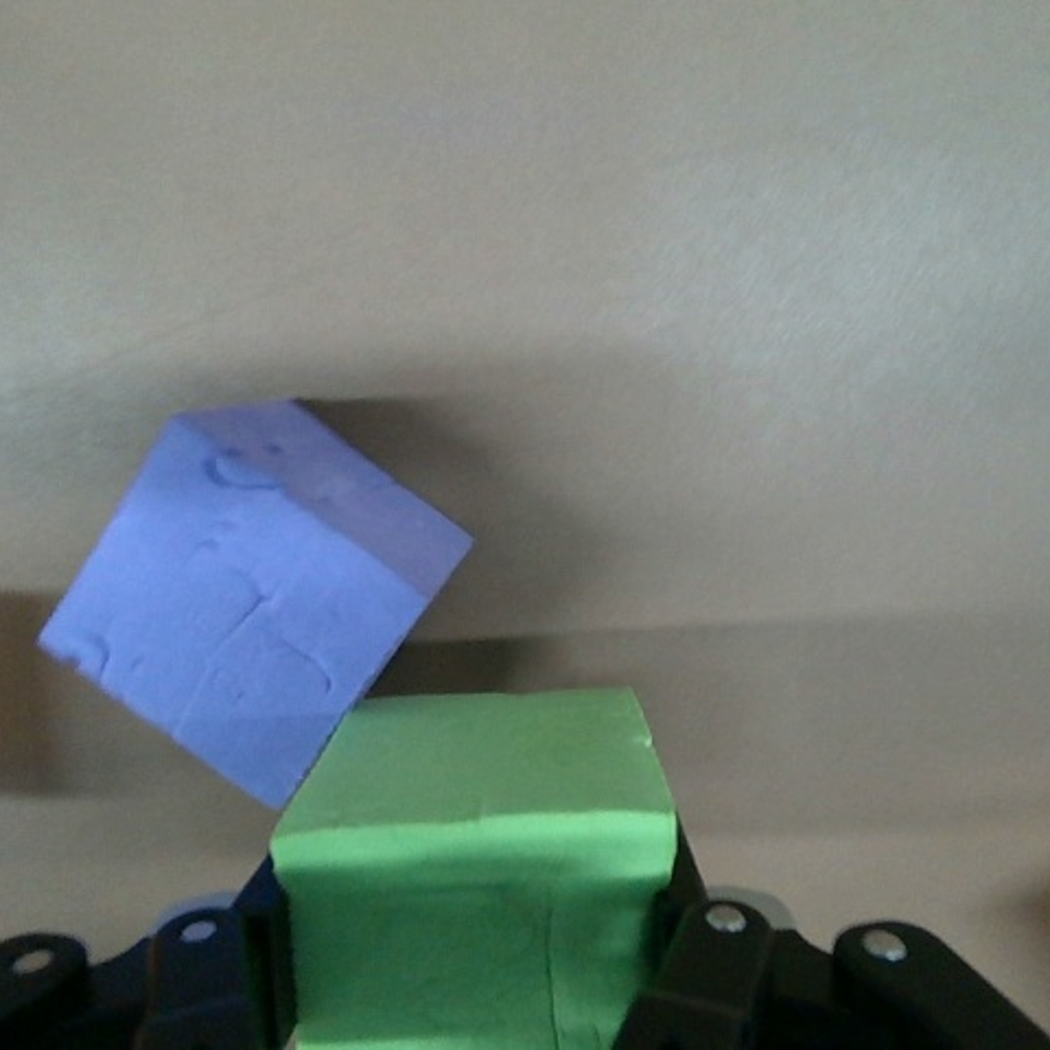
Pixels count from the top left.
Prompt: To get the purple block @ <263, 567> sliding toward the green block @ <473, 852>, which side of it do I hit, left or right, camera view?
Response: Left.

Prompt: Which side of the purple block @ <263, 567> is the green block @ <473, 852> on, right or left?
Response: Right.

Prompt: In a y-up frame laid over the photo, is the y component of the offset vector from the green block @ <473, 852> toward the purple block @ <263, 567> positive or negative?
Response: Positive.

